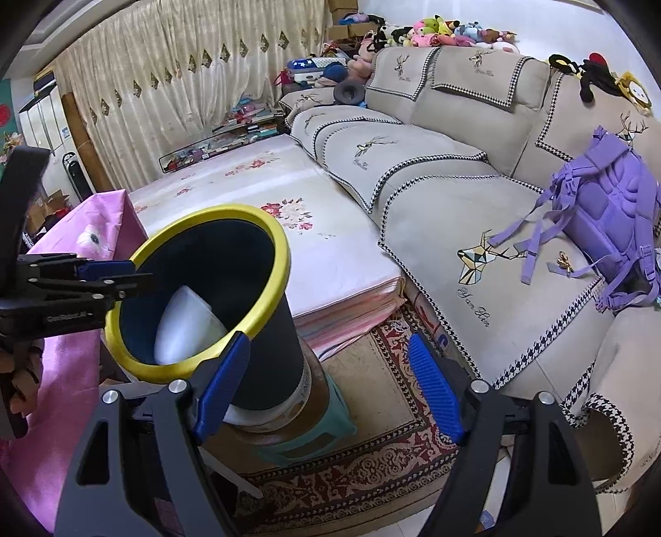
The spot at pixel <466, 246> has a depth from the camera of 51.6 cm.
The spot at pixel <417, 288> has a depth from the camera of 77.6 cm.
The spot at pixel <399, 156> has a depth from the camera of 79.1 cm.
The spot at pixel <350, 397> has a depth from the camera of 73.2 cm.
